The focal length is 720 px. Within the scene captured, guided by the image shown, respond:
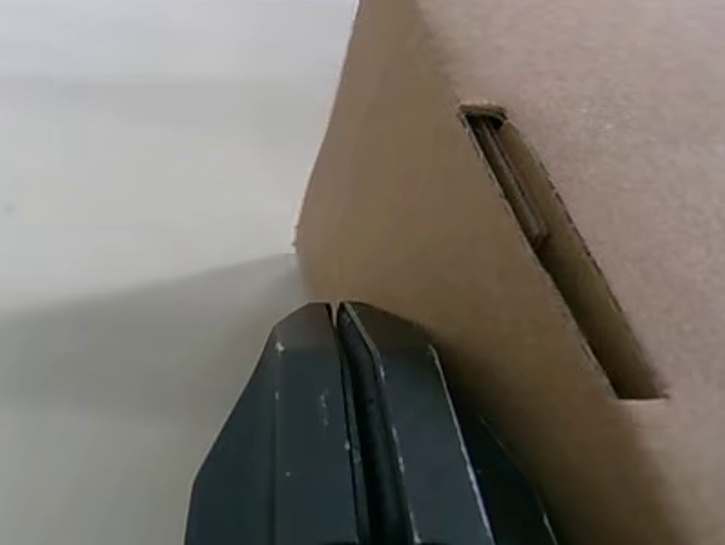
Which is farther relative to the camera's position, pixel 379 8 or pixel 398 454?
pixel 379 8

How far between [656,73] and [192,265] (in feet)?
0.257

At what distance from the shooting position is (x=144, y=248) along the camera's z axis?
12.7 cm

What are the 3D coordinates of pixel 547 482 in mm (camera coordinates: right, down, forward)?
(17, 19, 67)

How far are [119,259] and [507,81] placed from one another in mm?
74

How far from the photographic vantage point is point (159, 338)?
11.6cm

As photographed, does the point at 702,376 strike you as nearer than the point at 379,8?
Yes

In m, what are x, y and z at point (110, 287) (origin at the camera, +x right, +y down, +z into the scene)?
(-0.043, 0.002, 0.120)

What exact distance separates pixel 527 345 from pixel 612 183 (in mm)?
21

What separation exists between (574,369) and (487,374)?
1.1 cm

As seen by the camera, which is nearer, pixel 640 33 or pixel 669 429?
pixel 669 429

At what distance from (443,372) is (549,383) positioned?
0.012 m

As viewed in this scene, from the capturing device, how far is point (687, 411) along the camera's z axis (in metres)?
0.064

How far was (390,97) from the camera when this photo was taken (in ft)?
0.310

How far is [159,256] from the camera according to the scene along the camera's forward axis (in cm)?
12.6

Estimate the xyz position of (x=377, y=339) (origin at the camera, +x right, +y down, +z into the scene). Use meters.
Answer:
(0.002, 0.007, 0.080)

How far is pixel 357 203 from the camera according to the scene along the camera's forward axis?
105 mm

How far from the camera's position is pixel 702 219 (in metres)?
0.079

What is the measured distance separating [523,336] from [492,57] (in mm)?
36

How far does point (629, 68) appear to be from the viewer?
0.093 m

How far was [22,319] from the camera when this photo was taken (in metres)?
0.112
